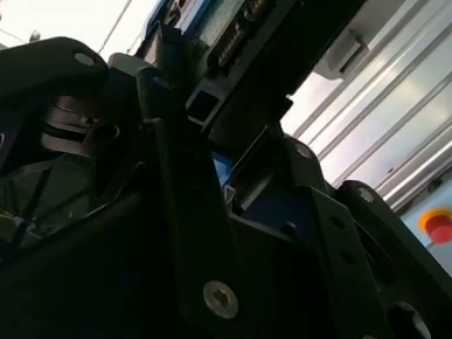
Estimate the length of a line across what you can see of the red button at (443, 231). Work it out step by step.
Physical span: about 3.0 cm
Endpoints: (431, 217), (450, 240)
Span in the image = sqrt((450 - 431)^2 + (240 - 217)^2) = 30 px
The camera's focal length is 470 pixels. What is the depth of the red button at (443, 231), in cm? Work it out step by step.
Distance from the camera = focal length * physical span / span in the image = 470 * 3.0 / 30 = 47.0 cm
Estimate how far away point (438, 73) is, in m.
0.446
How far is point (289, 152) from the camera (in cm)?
12.1
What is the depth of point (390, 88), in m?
0.458
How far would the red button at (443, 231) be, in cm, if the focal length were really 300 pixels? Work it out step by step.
Distance from the camera = focal length * physical span / span in the image = 300 * 3.0 / 30 = 30.0 cm
